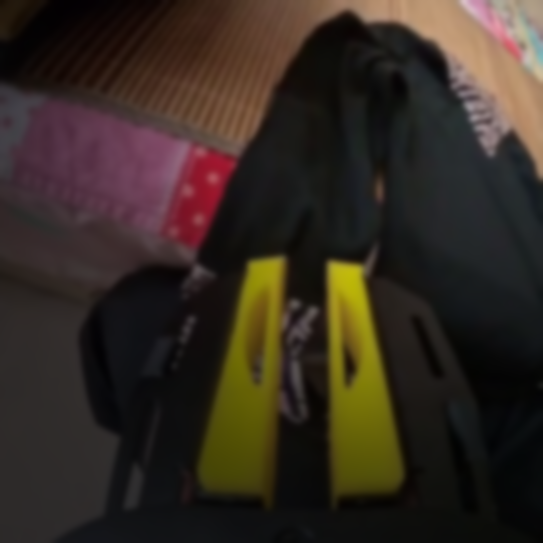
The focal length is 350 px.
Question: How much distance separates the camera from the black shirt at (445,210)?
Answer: 34.2 centimetres.

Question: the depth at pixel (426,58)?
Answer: 38.3 centimetres.

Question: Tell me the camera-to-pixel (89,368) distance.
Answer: 31.6 centimetres.

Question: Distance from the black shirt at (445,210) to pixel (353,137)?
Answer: 13.5 centimetres.

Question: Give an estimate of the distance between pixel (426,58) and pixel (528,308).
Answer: 35.7 centimetres.

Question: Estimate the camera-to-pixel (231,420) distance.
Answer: 7.3 centimetres.

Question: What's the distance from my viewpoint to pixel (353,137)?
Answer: 28.8 centimetres.

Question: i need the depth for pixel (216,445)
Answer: 6.8 centimetres.

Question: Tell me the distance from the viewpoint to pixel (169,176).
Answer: 23.3 centimetres.

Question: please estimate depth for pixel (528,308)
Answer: 38.8 centimetres.

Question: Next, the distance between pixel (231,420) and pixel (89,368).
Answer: 30.1 centimetres.

